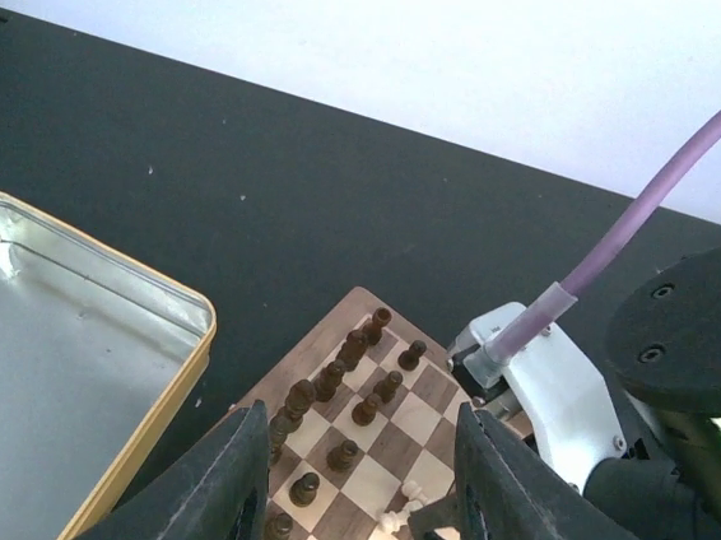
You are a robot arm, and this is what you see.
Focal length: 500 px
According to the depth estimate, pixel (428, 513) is 24.3 cm from the camera.
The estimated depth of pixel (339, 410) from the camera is 34.4 cm.
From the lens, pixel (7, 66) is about 48.0 cm away.
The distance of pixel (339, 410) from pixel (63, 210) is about 27.3 cm.
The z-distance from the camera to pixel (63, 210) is 39.9 cm.
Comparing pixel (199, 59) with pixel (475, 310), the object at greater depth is pixel (199, 59).
